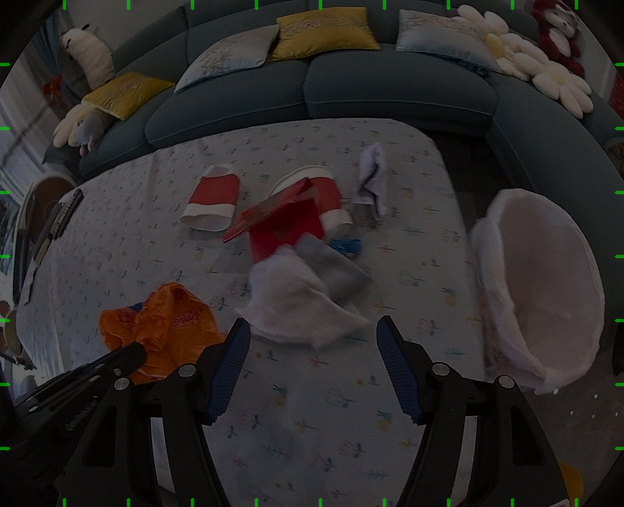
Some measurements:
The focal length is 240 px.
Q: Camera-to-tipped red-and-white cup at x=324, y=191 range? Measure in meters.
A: roughly 0.245 m
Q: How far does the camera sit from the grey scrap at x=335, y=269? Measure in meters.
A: roughly 0.211 m
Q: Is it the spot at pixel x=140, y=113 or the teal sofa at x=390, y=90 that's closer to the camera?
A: the teal sofa at x=390, y=90
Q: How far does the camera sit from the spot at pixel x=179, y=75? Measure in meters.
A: roughly 0.915 m
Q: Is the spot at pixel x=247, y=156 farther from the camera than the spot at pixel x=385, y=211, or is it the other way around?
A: the spot at pixel x=247, y=156
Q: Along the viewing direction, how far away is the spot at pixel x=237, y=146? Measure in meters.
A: roughly 0.373 m
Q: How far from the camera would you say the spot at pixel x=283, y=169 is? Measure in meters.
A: roughly 0.324 m
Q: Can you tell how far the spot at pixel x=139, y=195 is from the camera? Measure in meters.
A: roughly 0.363 m
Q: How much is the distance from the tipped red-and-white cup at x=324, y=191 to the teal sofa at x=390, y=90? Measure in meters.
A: roughly 0.627 m
